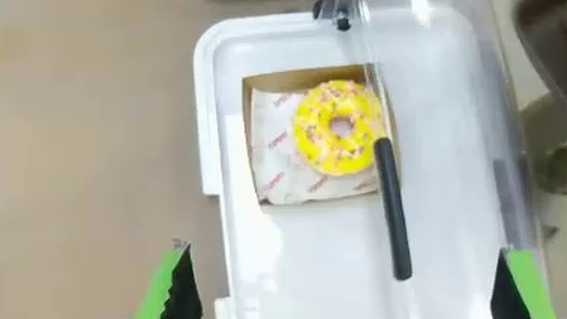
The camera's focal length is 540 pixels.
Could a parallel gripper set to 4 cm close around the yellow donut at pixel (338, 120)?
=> No.
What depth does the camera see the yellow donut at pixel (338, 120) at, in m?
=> It's about 0.536 m away.
